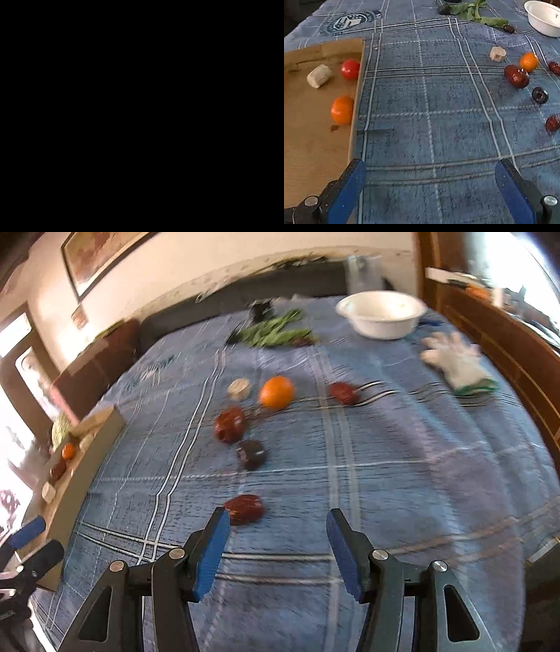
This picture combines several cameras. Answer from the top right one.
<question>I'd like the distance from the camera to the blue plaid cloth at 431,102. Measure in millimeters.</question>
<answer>237 mm.</answer>
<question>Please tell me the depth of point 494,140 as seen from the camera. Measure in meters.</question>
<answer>0.200 m.</answer>
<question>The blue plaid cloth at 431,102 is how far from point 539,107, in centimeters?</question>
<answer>15.2 cm.</answer>
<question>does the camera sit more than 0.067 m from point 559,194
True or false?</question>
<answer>True.</answer>
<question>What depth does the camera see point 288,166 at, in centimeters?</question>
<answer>15.9 cm.</answer>
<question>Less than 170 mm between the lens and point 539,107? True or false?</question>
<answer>False.</answer>
